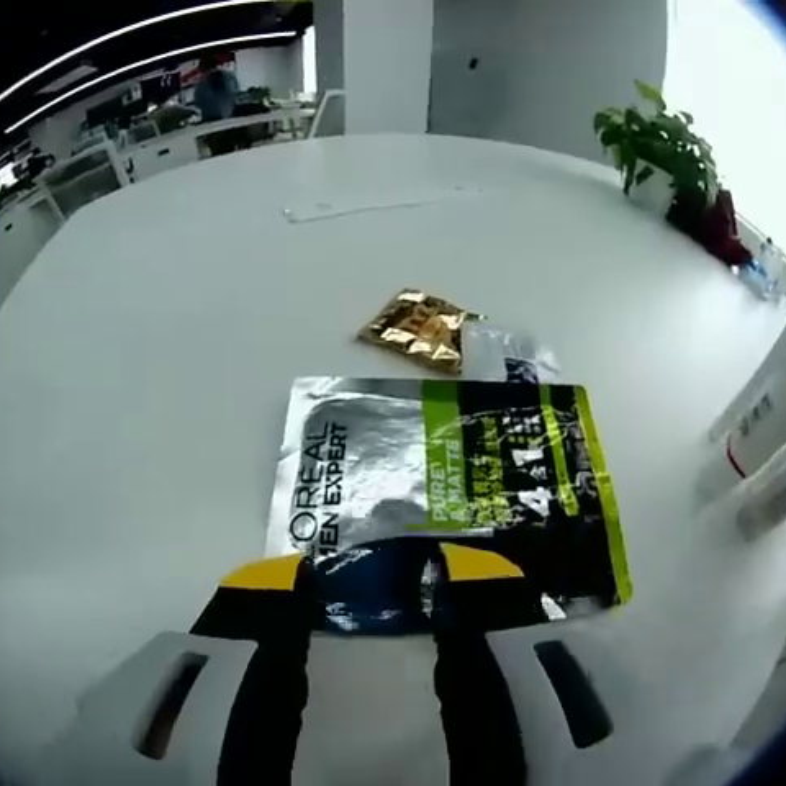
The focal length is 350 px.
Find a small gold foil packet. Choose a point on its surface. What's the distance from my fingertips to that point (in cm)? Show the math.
Where the fingertips would meet: pixel (352, 527), depth ≈ 12.4 cm
Small gold foil packet: pixel (420, 326), depth ≈ 20.7 cm
Ahead = object depth − fingertip depth = 20.7 − 12.4 = 8.3 cm
Right of the fingertips ≈ 3.9 cm
Down from the fingertips ≈ -9.1 cm
Straight-line distance = √(ahead² + right² + down²) = √(8.3² + 3.9² + (-9.1)²) = 12.9 cm
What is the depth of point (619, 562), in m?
0.11
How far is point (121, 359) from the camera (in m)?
0.20
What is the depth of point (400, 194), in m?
0.38
